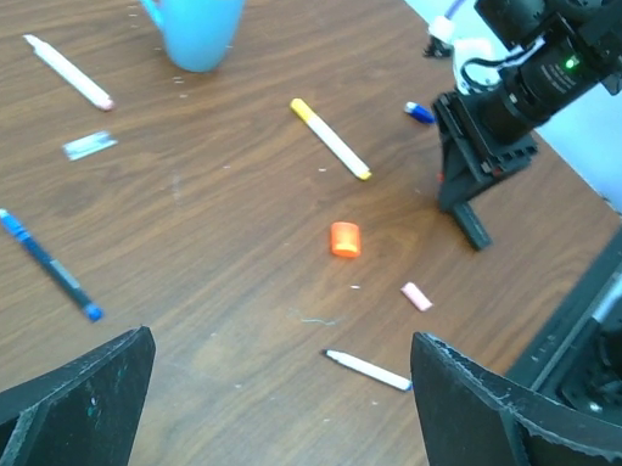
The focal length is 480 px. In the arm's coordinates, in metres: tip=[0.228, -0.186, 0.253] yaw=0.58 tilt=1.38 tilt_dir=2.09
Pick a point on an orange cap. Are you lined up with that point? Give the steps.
Orange cap: pixel (345, 234)
Going straight down, the gripper lands at: (192, 454)
Gap right in the image ≈ 0.123 m
Gap up in the image ≈ 0.209 m
Image right, in the arm's axes = (cos(yaw), sin(yaw)) = (cos(0.58), sin(0.58)) = (0.836, 0.548)
Image up, in the arm's axes = (-sin(yaw), cos(yaw)) = (-0.548, 0.836)
Move = gap right · image right + gap up · image up = 0.123 · (0.836, 0.548) + 0.209 · (-0.548, 0.836) = (-0.012, 0.242) m
New position = tip + move = (0.228, -0.186) + (-0.012, 0.242) = (0.216, 0.056) m
Length of the move = √((-0.012)² + 0.242²) = 0.242 m
Lined up (within 0.02 m)? 0.242 ≥ 0.02, so no
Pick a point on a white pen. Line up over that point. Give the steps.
White pen: pixel (56, 61)
Going straight down, the gripper lands at: (192, 454)
Gap right in the image ≈ -0.175 m
Gap up in the image ≈ 0.349 m
Image right, in the arm's axes = (cos(yaw), sin(yaw)) = (cos(0.58), sin(0.58)) = (0.836, 0.548)
Image up, in the arm's axes = (-sin(yaw), cos(yaw)) = (-0.548, 0.836)
Move = gap right · image right + gap up · image up = -0.175 · (0.836, 0.548) + 0.349 · (-0.548, 0.836) = (-0.338, 0.196) m
New position = tip + move = (0.228, -0.186) + (-0.338, 0.196) = (-0.110, 0.010) m
Length of the move = √((-0.338)² + 0.196²) = 0.391 m
Lined up already (within 0.02 m)? 0.391 ≥ 0.02, so no
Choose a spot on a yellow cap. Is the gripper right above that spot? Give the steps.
Yellow cap: pixel (302, 110)
Going straight down, the gripper lands at: (192, 454)
Gap right in the image ≈ 0.078 m
Gap up in the image ≈ 0.369 m
Image right, in the arm's axes = (cos(yaw), sin(yaw)) = (cos(0.58), sin(0.58)) = (0.836, 0.548)
Image up, in the arm's axes = (-sin(yaw), cos(yaw)) = (-0.548, 0.836)
Move = gap right · image right + gap up · image up = 0.078 · (0.836, 0.548) + 0.369 · (-0.548, 0.836) = (-0.137, 0.351) m
New position = tip + move = (0.228, -0.186) + (-0.137, 0.351) = (0.091, 0.165) m
Length of the move = √((-0.137)² + 0.351²) = 0.377 m
Lined up (within 0.02 m)? 0.377 ≥ 0.02, so no
